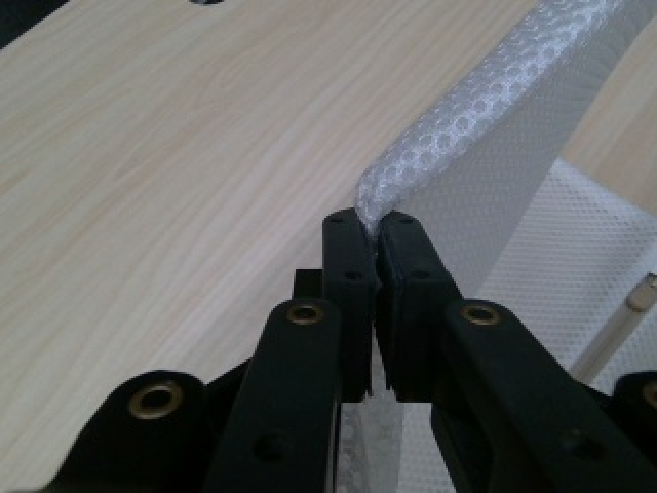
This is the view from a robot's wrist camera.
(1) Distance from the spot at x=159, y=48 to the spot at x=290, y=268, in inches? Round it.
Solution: Approximately 8 in.
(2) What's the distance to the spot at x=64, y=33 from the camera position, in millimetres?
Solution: That's 356 mm.
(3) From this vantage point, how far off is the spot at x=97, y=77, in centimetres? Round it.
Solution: I'd say 34 cm.
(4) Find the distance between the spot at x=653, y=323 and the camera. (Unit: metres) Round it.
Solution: 0.24 m.
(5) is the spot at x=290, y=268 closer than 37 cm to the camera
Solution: yes
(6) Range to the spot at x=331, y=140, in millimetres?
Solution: The camera is 300 mm from the spot at x=331, y=140.
